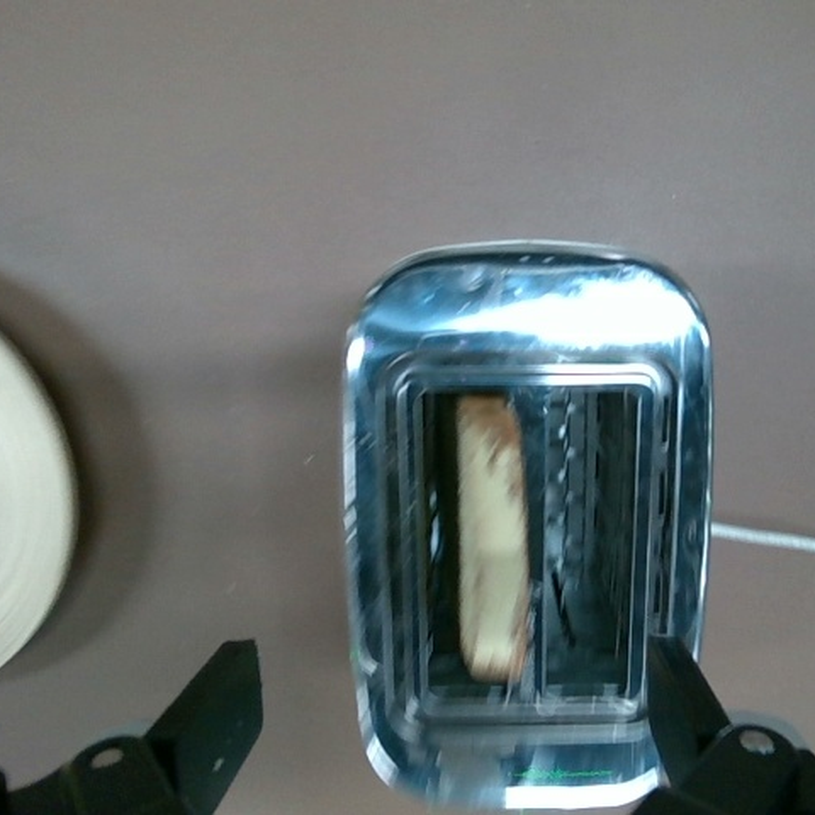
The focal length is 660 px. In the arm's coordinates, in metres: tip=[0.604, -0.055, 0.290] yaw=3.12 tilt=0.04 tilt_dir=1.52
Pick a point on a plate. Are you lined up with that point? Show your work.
Plate: at (12, 474)
Spot straight below the gripper: (467, 536)
Offset right in the image ~ -0.300 m
Offset up in the image ~ -0.016 m (measured in the arm's xy plane; from this camera angle, the point appears above the landing spot)
Image right, in the arm's axes = (cos(yaw), sin(yaw)) = (cos(3.12), sin(3.12)) = (-1.000, 0.022)
Image up, in the arm's axes = (-sin(yaw), cos(yaw)) = (-0.022, -1.000)
Move = offset right * image right + offset up * image up = -0.300 * (-1.000, 0.022) + (-0.016) * (-0.022, -1.000) = (0.300, 0.009) m
Goal = tip + move = (0.604, -0.055) + (0.300, 0.009) = (0.904, -0.046) m
Length of the move = sqrt(0.300**2 + 0.009**2) = 0.300 m
Lined up (within 0.02 m)? 0.300 >= 0.02, so no
